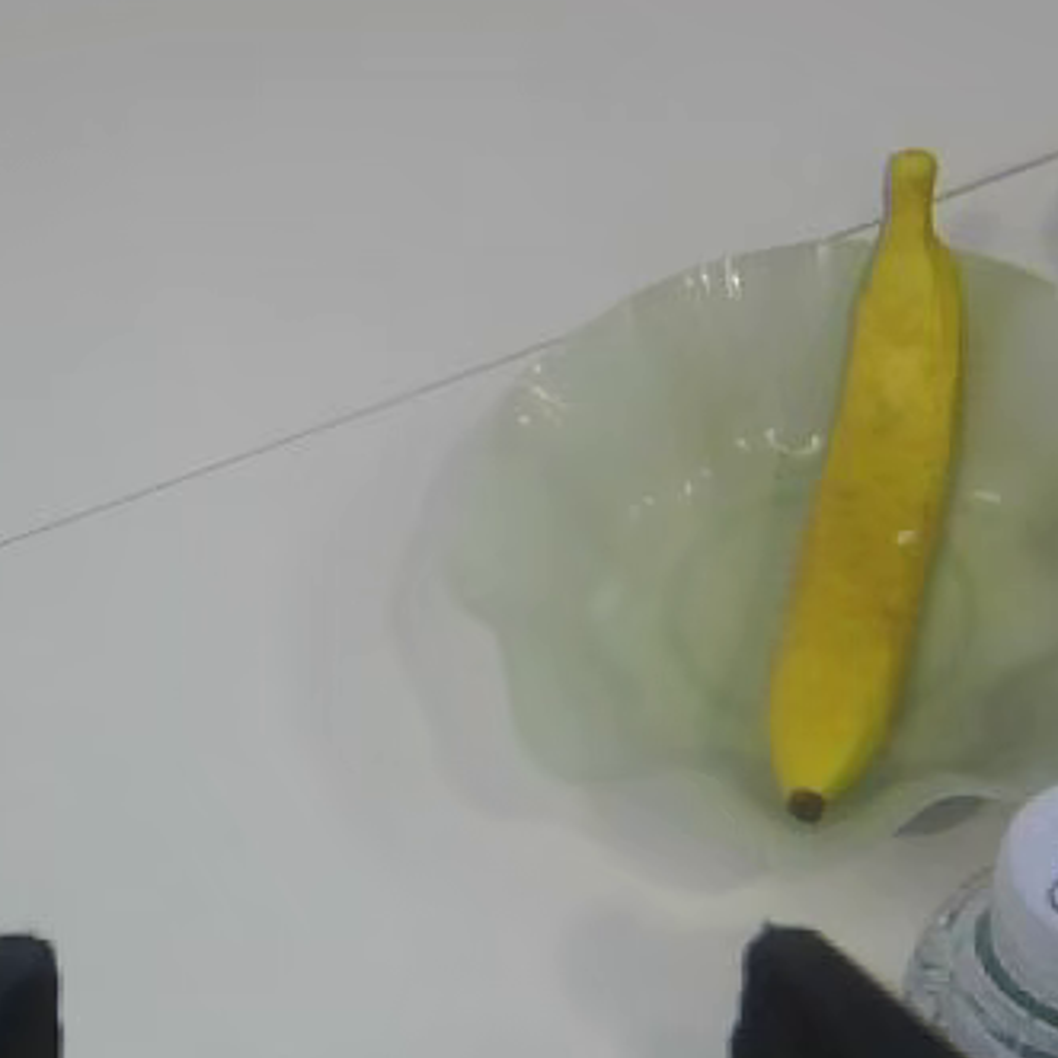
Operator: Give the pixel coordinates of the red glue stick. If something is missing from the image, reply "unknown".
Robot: unknown
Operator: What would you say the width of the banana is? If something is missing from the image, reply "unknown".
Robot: 3.8 centimeters
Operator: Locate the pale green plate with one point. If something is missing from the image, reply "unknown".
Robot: x=586, y=522
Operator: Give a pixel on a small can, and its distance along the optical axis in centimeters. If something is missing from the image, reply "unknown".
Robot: unknown
